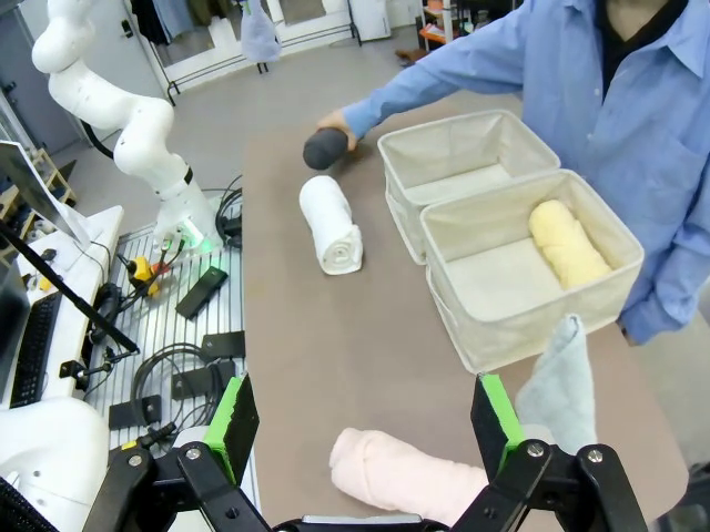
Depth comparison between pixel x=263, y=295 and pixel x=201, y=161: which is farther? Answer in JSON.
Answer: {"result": "pixel x=201, y=161"}
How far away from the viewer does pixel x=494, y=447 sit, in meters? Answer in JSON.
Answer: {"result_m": 0.107}
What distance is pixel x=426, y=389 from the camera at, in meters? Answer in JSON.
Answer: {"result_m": 0.565}
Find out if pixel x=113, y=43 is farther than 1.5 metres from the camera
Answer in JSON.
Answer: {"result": true}
